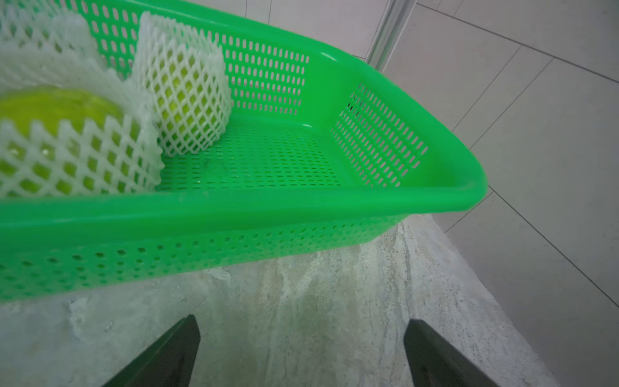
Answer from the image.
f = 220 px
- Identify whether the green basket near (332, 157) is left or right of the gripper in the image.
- Right.
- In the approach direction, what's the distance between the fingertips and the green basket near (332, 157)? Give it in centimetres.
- Approx. 22.1 centimetres.
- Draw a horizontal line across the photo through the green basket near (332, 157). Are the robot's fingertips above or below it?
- Below.
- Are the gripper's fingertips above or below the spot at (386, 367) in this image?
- Above.
